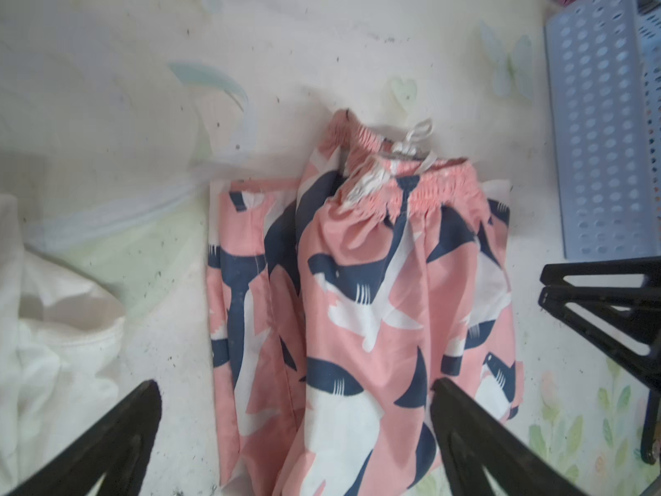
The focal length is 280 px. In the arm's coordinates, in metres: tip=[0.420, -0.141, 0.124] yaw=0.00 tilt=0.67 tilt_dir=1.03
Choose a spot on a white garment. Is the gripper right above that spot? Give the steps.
White garment: at (17, 329)
Going straight down, the gripper lands at: (240, 337)
Error right in the image ≈ -0.115 m
Error up in the image ≈ 0.011 m
Image right, in the arm's axes = (cos(yaw), sin(yaw)) = (cos(0.00), sin(0.00)) = (1.000, 0.000)
Image up, in the arm's axes = (-sin(yaw), cos(yaw)) = (0.000, 1.000)
Move = error right × image right + error up × image up = -0.115 × (1.000, 0.000) + 0.011 × (0.000, 1.000) = (-0.115, 0.011) m
New position = tip + move = (0.420, -0.141) + (-0.115, 0.011) = (0.305, -0.130) m
Distance to move = √((-0.115)² + 0.011²) = 0.116 m
Lined up (within 0.02 m)? 0.116 ≥ 0.02, so no
